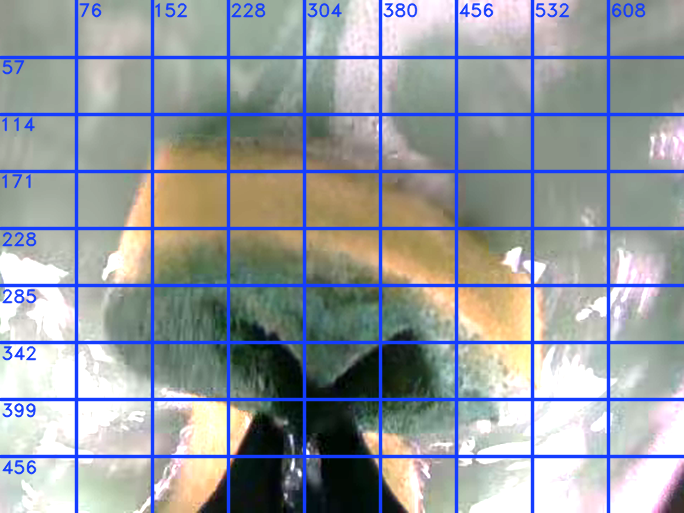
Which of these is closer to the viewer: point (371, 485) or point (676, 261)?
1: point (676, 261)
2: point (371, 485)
2
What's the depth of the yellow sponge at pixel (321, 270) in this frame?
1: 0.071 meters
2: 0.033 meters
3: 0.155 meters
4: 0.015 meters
1
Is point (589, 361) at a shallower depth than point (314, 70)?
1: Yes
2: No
2
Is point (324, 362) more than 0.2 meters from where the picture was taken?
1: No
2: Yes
1
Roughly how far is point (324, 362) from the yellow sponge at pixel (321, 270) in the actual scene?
0.018 meters
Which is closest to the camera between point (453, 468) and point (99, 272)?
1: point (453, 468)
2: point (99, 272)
2
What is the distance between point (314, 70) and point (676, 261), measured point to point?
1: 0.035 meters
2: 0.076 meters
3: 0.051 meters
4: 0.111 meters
2
